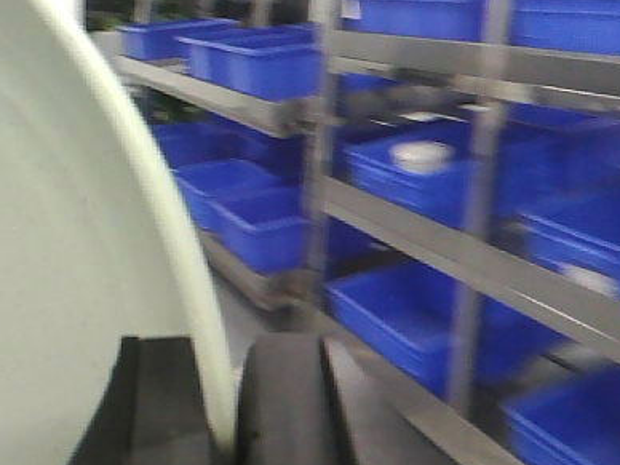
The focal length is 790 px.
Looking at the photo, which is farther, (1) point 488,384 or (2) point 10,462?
(1) point 488,384

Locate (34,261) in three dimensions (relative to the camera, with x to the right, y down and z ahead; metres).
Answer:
(-0.048, 0.005, 0.135)

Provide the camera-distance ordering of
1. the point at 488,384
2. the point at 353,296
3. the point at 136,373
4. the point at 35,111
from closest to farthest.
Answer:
the point at 136,373
the point at 35,111
the point at 488,384
the point at 353,296

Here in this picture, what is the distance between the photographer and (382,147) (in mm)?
2204

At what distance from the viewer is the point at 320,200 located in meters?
2.340

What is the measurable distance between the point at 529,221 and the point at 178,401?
165.1 cm

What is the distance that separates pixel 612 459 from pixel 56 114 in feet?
5.753

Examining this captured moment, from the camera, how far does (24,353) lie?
0.140 m

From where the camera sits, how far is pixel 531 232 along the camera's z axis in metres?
1.682

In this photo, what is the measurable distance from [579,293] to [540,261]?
11.3 cm

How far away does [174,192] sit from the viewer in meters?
0.106

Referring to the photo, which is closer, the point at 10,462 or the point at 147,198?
the point at 147,198

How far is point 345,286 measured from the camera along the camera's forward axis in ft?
7.499

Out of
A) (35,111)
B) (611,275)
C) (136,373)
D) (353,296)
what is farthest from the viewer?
(353,296)

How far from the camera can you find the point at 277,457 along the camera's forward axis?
8.8 centimetres

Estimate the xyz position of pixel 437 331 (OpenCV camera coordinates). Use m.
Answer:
(0.332, 0.260, 2.169)

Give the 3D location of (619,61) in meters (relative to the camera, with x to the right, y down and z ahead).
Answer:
(0.542, -0.305, 1.450)

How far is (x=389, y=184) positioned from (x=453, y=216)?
7.13 inches

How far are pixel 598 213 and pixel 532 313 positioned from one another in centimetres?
24.8

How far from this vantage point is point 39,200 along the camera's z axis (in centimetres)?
13.2

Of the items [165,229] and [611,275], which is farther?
[611,275]

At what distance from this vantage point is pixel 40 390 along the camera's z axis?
0.139m

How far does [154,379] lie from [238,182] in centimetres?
297.1
